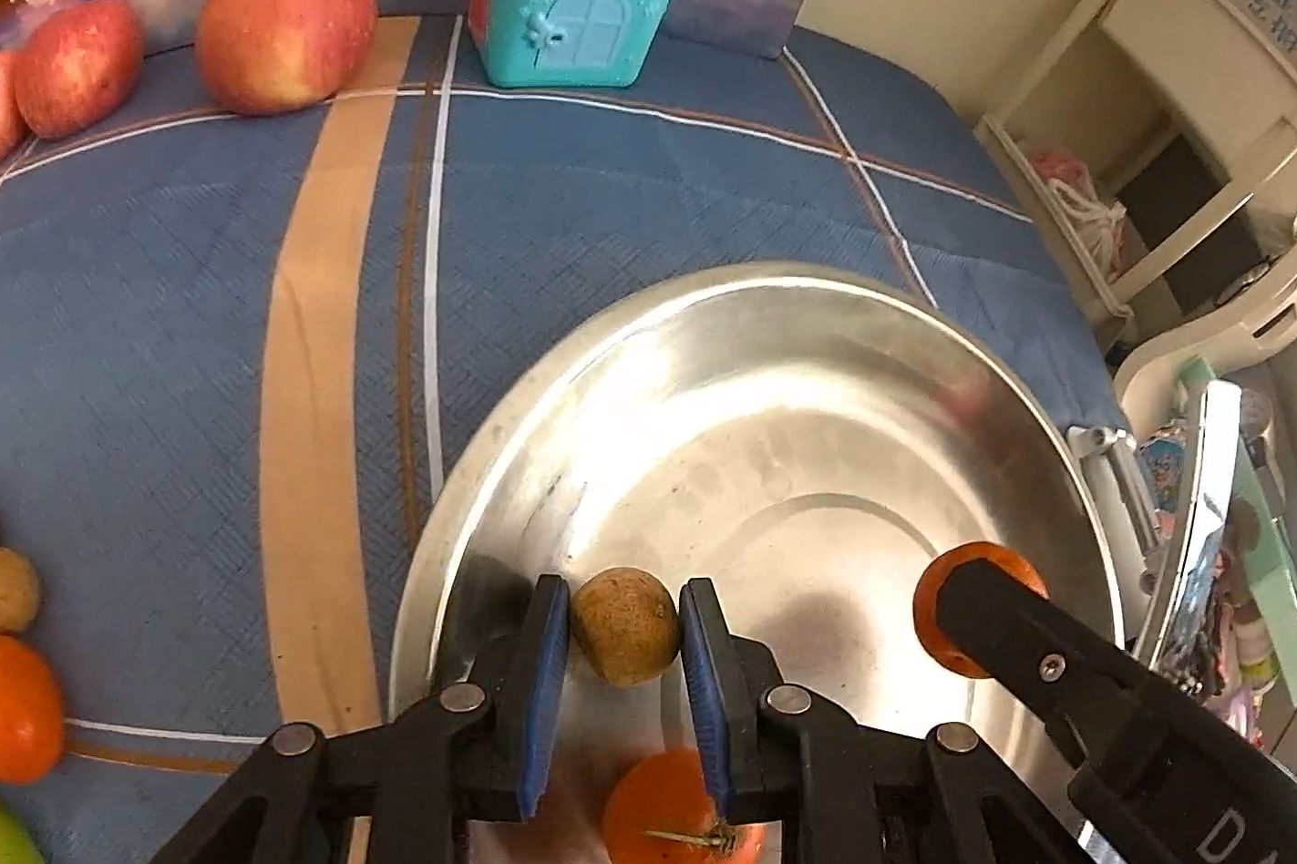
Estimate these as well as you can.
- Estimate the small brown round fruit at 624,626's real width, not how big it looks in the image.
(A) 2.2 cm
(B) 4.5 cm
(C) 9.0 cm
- (A)
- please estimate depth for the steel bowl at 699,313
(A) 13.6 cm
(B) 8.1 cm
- (A)
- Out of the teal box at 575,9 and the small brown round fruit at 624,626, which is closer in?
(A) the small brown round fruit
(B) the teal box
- (A)
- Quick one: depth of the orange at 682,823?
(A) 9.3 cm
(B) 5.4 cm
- (A)
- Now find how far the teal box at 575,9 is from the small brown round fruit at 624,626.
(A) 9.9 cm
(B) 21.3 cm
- (B)
